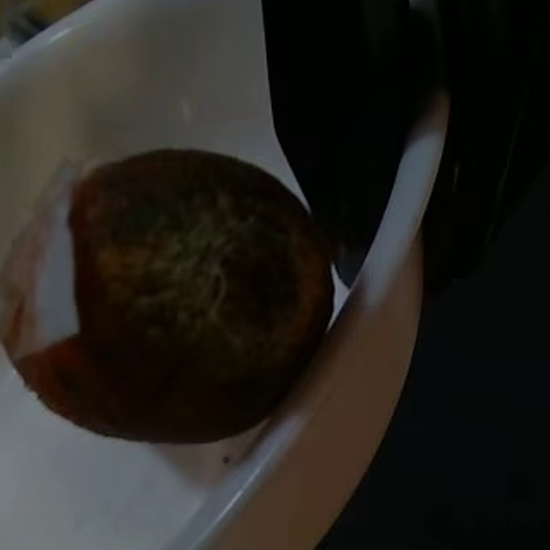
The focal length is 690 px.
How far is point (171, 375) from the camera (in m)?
0.076
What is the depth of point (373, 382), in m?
0.079
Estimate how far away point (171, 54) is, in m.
0.153
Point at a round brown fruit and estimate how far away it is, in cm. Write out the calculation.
Position in the image: (201, 262)
Opposite edges: (119, 437), (243, 163)
Span in the image = √((243 − 119)² + (437 − 163)²) = 301 px
Actual span ≈ 3.6 cm
Distance from the camera = focal length × actual span ÷ span in the image = 690 × 3.6 ÷ 301 = 8.3 cm
